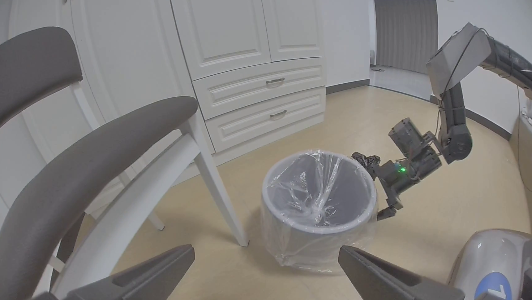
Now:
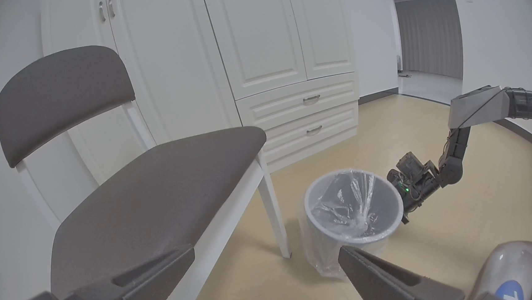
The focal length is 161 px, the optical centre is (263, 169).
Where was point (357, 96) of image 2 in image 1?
[325, 83]
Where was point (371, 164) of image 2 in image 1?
[337, 149]
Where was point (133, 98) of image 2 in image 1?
[80, 78]
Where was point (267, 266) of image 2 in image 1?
[224, 255]
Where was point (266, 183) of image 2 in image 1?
[204, 159]
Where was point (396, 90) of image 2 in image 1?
[367, 81]
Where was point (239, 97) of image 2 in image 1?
[197, 78]
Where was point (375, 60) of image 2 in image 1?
[347, 51]
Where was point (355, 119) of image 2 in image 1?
[322, 105]
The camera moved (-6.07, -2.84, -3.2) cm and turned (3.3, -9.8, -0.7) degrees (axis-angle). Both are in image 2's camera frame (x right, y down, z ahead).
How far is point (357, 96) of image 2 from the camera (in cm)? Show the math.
Match in image 1: (325, 83)
Lens distortion: too large to triangulate
Estimated depth: about 91.2 cm
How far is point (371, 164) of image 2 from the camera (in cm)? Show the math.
Match in image 1: (337, 149)
Lens distortion: too large to triangulate
Estimated depth: about 76.2 cm
